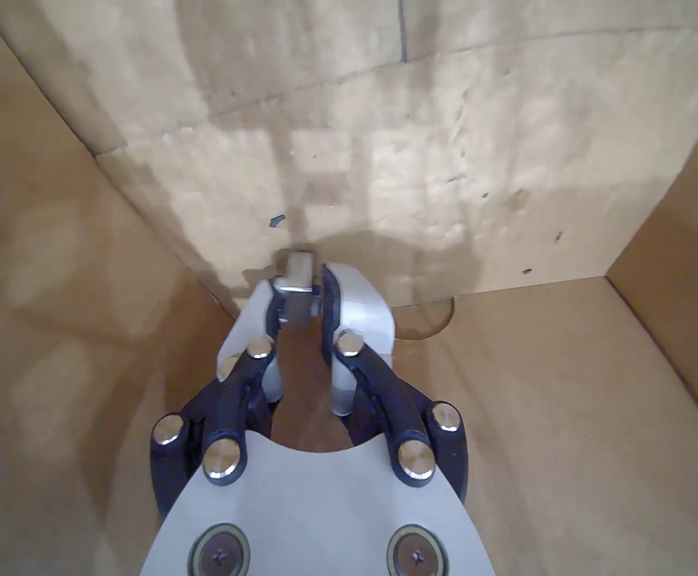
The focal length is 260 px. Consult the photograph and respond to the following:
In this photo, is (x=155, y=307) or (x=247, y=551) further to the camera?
(x=155, y=307)

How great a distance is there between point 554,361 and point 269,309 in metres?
0.131

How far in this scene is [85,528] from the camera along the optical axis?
6.6 cm

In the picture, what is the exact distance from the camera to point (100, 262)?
0.284ft

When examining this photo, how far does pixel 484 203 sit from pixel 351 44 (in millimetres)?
74

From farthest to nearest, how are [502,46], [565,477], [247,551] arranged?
[565,477]
[502,46]
[247,551]

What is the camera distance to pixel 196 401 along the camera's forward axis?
3.05 inches

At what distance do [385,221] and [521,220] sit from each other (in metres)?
0.060

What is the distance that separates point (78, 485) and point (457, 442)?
106 millimetres

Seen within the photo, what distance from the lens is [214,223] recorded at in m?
0.108

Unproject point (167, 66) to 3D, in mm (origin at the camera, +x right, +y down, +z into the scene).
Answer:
(-48, -60, 68)

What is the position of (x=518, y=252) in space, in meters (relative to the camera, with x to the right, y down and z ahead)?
(0.086, -0.015, 0.125)

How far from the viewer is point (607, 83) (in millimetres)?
70

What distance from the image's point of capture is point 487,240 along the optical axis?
0.389 ft

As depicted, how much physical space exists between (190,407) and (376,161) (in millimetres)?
98

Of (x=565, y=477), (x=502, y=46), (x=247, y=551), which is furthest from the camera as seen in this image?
(x=565, y=477)

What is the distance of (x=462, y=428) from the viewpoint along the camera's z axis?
7.0cm

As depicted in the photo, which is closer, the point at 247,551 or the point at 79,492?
the point at 247,551

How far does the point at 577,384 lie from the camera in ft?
0.360

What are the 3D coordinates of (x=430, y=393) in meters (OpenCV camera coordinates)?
(0.041, 0.051, 0.121)

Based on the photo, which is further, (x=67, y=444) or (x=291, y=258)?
(x=291, y=258)

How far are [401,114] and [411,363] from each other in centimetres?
10.8

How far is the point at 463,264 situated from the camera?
5.12 inches
